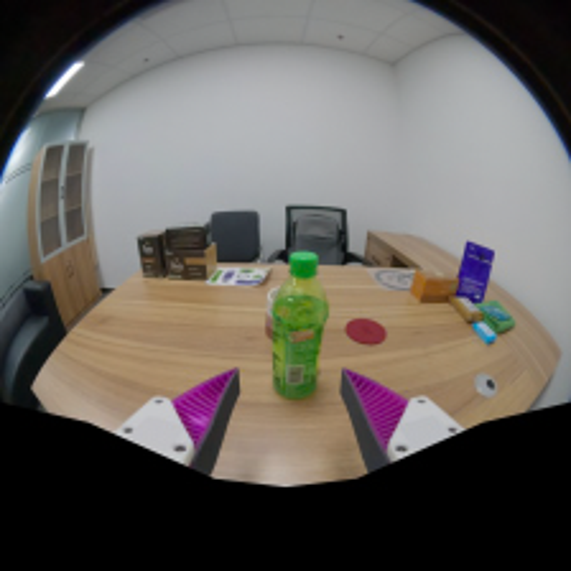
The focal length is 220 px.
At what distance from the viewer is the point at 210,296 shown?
0.558 metres

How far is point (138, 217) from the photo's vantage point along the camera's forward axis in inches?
66.25

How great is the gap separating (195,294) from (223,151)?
4.843 feet

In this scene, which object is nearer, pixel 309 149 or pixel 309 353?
pixel 309 353

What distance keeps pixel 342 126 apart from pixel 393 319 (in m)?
1.715

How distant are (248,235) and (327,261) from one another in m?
0.606

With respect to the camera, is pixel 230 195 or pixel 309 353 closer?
pixel 309 353

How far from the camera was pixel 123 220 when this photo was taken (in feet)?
5.500

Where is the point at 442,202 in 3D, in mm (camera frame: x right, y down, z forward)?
(1048, -551, 1149)

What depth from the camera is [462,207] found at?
3.118ft

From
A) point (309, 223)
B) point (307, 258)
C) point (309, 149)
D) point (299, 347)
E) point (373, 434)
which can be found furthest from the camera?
point (309, 149)

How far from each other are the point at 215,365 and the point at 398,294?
20.69 inches

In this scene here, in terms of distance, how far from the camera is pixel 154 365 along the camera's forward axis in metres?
0.320

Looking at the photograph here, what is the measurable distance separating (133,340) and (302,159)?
1700 mm

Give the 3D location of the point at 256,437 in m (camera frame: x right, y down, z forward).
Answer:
(-0.038, 0.191, 0.228)

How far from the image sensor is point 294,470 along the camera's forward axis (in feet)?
0.607

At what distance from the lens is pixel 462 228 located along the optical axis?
982 mm

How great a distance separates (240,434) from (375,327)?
1.124 ft

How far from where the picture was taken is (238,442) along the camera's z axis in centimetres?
21.9

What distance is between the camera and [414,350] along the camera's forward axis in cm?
37.3

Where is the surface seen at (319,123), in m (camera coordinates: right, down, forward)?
(0.268, -1.305, 1.445)

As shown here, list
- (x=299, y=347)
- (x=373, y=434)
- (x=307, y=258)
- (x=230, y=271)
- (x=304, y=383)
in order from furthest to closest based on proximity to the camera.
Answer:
(x=230, y=271)
(x=304, y=383)
(x=299, y=347)
(x=307, y=258)
(x=373, y=434)

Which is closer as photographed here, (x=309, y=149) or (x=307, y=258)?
(x=307, y=258)
